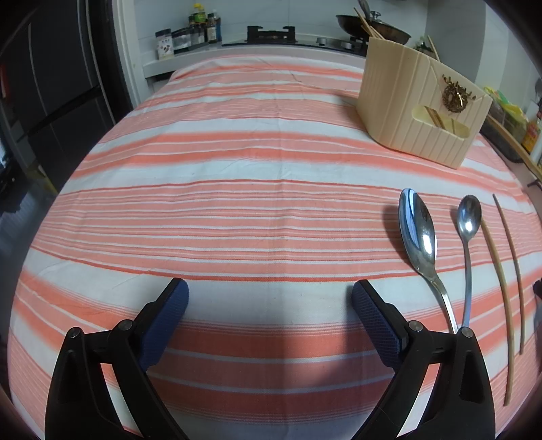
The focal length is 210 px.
Which of the point at [417, 91] or the point at [235, 119] is the shorter distance from the camera?
[A] the point at [417, 91]
[B] the point at [235, 119]
A
From this vantage point, how far off is the point at [107, 173]?
[A] 37.1 cm
[B] 77.1 cm
[C] 8.6 cm
[D] 17.9 cm
D
the depth at the point at [247, 301]?
[A] 21.8 cm
[B] 11.0 cm
B
How far from the camera would you say the point at [189, 330] is?
[A] 15.6 cm
[B] 9.8 cm
[C] 6.1 cm
B
